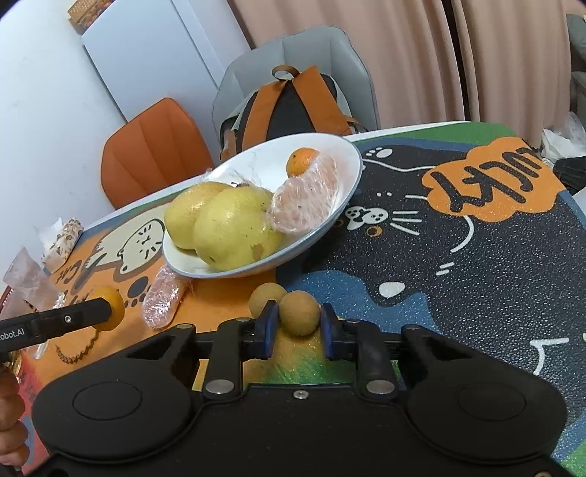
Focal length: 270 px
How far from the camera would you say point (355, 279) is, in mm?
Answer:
191 millimeters
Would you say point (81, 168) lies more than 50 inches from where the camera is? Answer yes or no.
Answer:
No
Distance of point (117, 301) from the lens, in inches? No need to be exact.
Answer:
7 inches
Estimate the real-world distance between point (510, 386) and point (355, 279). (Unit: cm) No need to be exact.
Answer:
15 centimeters
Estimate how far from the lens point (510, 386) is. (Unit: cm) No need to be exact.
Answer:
5 centimeters
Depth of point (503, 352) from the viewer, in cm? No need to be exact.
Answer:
11 centimeters
